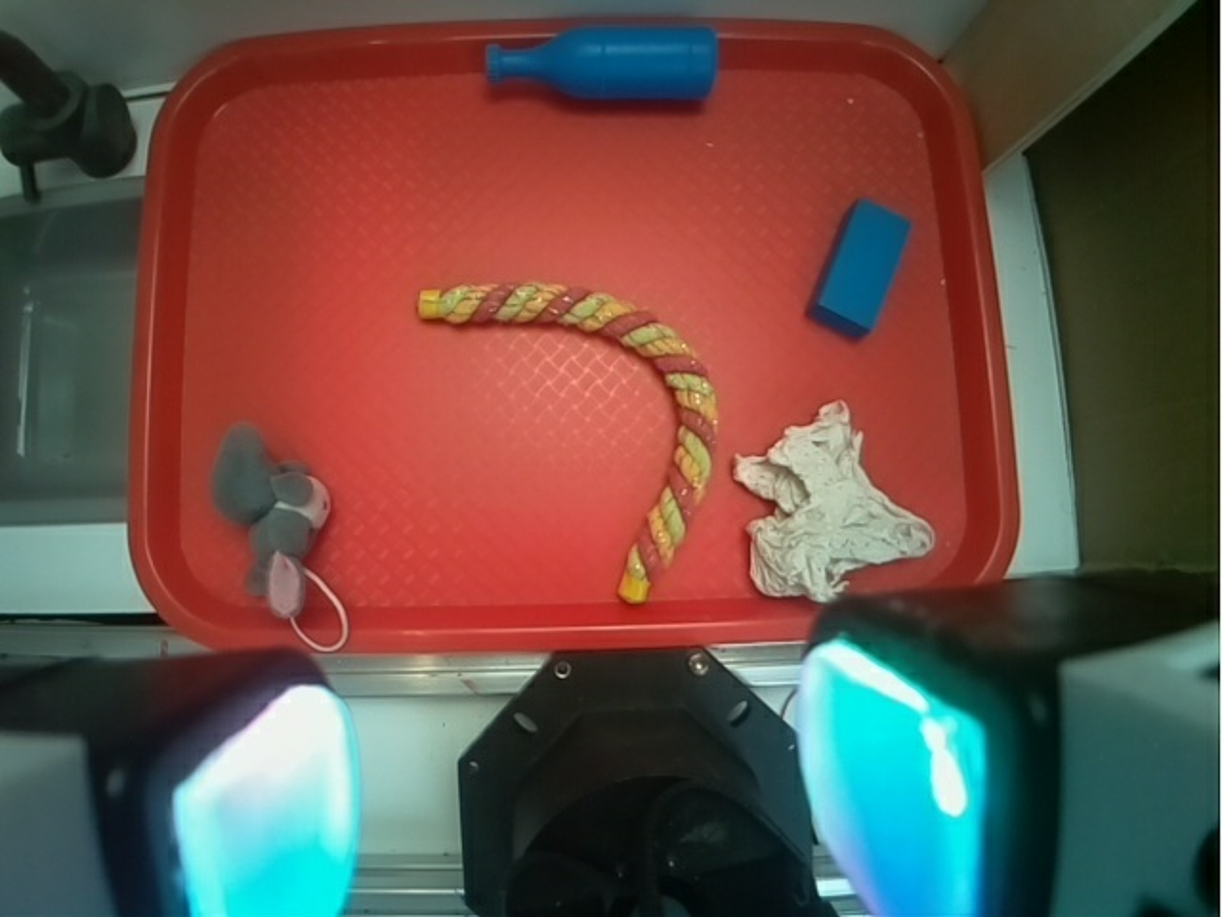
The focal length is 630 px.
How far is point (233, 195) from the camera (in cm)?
29.9
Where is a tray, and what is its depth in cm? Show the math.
Location: (337, 172)
Edge pixels: (138, 339), (999, 333)
Size in pixels = sqrt((999 - 138)**2 + (339 - 333)**2) = 861 px
Real size ~ 40.3 cm
Depth = focal length * real size / size in pixels = 630 * 40.3 / 861 = 29.5 cm
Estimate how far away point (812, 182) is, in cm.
30.7
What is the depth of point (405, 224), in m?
0.300
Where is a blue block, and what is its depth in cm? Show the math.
Location: (860, 276)
Edge pixels: (833, 258), (890, 281)
Size in pixels = sqrt((890 - 833)**2 + (281 - 258)**2) = 61 px
Real size ~ 2.9 cm
Depth = focal length * real size / size in pixels = 630 * 2.9 / 61 = 30.0 cm
